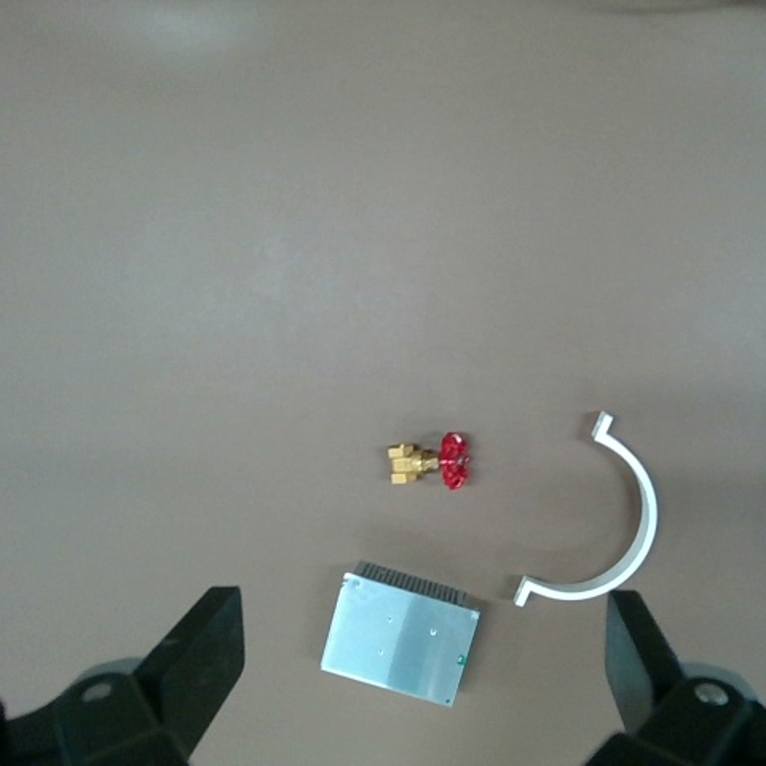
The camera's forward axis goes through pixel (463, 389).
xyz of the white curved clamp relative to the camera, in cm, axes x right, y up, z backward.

(10.7, -18.9, -58.0)

